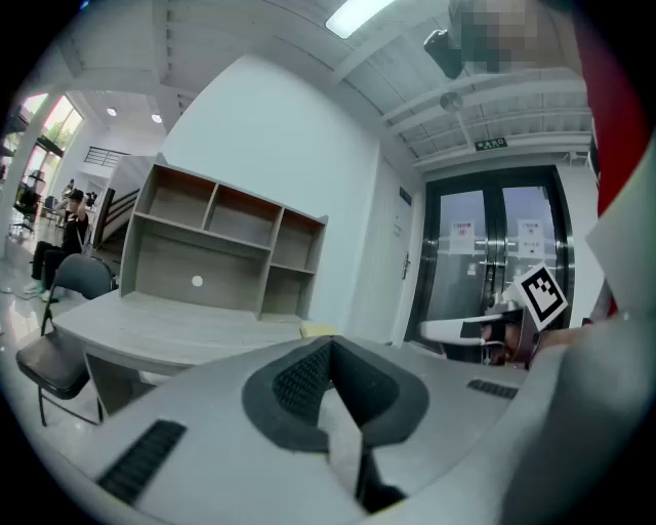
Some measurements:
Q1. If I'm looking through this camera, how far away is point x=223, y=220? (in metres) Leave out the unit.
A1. 0.610

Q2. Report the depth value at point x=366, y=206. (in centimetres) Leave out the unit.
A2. 116.5

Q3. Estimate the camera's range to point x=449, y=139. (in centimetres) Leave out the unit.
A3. 131.5

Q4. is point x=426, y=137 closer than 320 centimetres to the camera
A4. yes

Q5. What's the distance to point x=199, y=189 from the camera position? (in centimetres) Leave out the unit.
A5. 51.9

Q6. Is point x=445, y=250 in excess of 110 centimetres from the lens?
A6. yes

